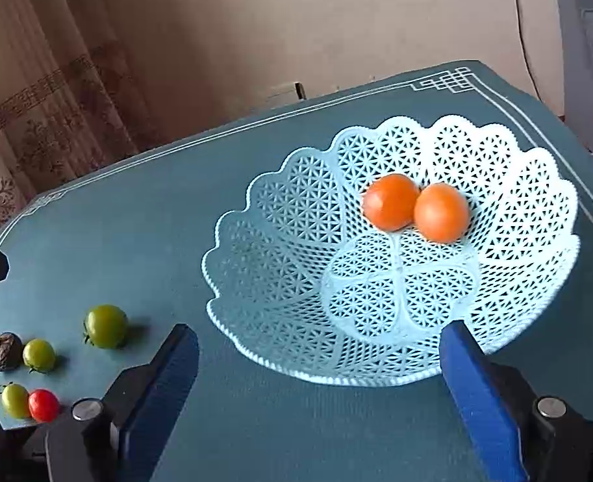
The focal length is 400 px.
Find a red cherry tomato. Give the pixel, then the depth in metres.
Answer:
(44, 405), 0.235 metres

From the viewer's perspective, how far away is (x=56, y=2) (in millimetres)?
848

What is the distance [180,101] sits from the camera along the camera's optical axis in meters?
1.46

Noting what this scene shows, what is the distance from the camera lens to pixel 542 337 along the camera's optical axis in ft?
0.61

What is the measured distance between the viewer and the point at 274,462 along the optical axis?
188mm

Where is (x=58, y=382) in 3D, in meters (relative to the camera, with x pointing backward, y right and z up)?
(-0.272, -0.196, -0.117)

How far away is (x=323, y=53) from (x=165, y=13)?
2.004 feet

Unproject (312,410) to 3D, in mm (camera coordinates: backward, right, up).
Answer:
(-206, 8, -93)

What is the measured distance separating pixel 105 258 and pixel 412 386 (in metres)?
0.33

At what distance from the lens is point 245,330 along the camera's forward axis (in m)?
0.20

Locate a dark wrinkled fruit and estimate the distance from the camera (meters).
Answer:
[6,351], 0.286 meters

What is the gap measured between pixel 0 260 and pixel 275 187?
0.20 metres

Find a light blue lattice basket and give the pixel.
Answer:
(518, 314)

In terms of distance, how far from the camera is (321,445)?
0.19 m

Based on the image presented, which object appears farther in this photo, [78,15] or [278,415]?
[78,15]

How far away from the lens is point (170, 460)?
0.20 meters

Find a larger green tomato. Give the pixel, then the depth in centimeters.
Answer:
[106, 325], 27.1 centimeters

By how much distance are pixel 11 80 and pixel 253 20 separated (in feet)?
2.93

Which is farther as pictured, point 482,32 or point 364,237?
point 482,32

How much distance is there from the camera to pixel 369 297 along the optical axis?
0.797 ft
